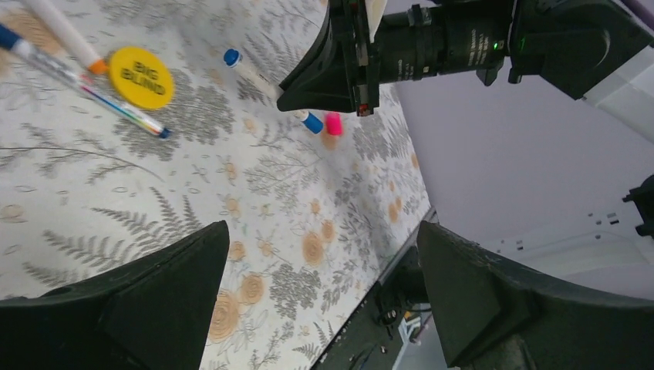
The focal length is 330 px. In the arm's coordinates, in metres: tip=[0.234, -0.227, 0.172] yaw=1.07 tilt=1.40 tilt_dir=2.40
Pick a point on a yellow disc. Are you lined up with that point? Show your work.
Yellow disc: pixel (142, 80)
Where the gripper would land if lowered vertically: (141, 266)
Gap right in the picture ≈ -0.036 m
Gap up in the picture ≈ 0.139 m
Picture right, in the arm's axes = (cos(yaw), sin(yaw)) = (cos(1.07), sin(1.07)) = (0.480, 0.877)
Picture up, in the arm's axes = (-sin(yaw), cos(yaw)) = (-0.877, 0.480)
Move = gap right · picture right + gap up · picture up = -0.036 · (0.480, 0.877) + 0.139 · (-0.877, 0.480) = (-0.139, 0.035) m
Goal = tip + move = (0.234, -0.227) + (-0.139, 0.035) = (0.095, -0.192) m
Length of the move = √((-0.139)² + 0.035²) = 0.143 m
Lined up (within 0.02 m)? 0.143 ≥ 0.02, so no
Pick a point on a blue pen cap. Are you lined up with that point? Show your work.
Blue pen cap: pixel (311, 122)
Where the gripper would land if lowered vertically: (141, 266)
Gap right in the picture ≈ 0.172 m
Gap up in the picture ≈ 0.214 m
Picture right, in the arm's axes = (cos(yaw), sin(yaw)) = (cos(1.07), sin(1.07)) = (0.480, 0.877)
Picture up, in the arm's axes = (-sin(yaw), cos(yaw)) = (-0.877, 0.480)
Move = gap right · picture right + gap up · picture up = 0.172 · (0.480, 0.877) + 0.214 · (-0.877, 0.480) = (-0.105, 0.254) m
Goal = tip + move = (0.234, -0.227) + (-0.105, 0.254) = (0.129, 0.027) m
Length of the move = √((-0.105)² + 0.254²) = 0.275 m
Lined up (within 0.02 m)? 0.275 ≥ 0.02, so no
